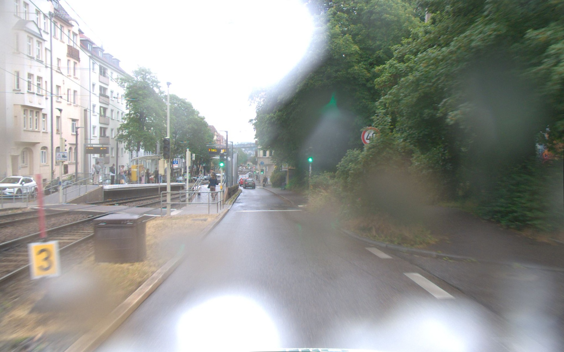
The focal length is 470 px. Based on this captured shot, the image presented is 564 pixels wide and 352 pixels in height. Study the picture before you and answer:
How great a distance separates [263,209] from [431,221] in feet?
47.7

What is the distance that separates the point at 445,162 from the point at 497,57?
942 centimetres

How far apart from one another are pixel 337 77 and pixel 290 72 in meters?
3.61

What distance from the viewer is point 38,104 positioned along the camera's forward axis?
46.1 meters

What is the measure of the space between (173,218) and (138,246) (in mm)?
10588

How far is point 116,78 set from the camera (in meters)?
74.6

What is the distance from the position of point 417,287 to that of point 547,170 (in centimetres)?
499

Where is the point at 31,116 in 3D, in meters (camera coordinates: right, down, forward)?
(-24.38, -5.17, 45.28)

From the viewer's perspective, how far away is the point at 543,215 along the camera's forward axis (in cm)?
927

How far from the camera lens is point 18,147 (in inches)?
1738

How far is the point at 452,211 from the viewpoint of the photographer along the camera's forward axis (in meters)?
14.5

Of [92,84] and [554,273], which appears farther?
[92,84]

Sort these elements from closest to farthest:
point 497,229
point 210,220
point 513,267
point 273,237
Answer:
point 513,267 → point 497,229 → point 273,237 → point 210,220

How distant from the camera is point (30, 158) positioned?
47310 mm

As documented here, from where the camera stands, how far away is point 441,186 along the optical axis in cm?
1815

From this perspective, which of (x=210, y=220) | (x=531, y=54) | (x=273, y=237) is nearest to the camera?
(x=531, y=54)

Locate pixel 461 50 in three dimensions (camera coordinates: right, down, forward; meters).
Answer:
(3.17, -2.11, 8.59)

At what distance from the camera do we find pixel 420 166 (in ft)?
62.1

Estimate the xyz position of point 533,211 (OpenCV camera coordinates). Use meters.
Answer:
(5.05, 0.76, 9.71)

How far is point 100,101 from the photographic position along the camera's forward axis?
66.6m

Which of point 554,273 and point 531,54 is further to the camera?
point 531,54

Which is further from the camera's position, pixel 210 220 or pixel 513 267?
pixel 210 220

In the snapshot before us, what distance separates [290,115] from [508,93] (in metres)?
23.9
